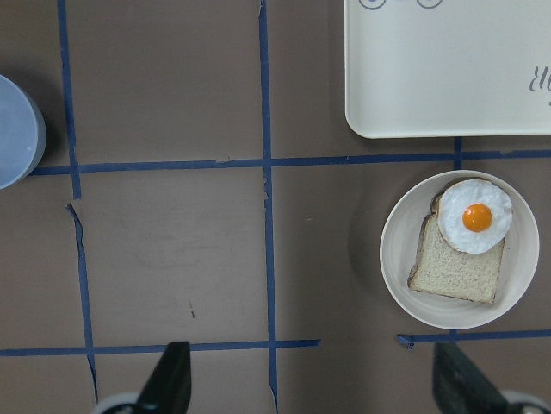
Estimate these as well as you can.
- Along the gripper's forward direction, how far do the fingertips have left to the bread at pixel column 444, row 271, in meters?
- 0.34 m
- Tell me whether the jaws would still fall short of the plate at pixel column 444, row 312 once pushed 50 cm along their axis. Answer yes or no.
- No
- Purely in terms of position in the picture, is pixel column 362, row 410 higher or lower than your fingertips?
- Lower
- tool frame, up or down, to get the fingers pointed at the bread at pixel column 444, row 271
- Down
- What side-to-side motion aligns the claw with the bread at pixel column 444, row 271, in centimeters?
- Right: 20 cm
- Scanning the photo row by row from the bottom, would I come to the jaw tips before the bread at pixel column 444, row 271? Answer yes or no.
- Yes
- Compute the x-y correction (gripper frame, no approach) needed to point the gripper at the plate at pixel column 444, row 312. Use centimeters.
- Right: 20 cm / down: 12 cm
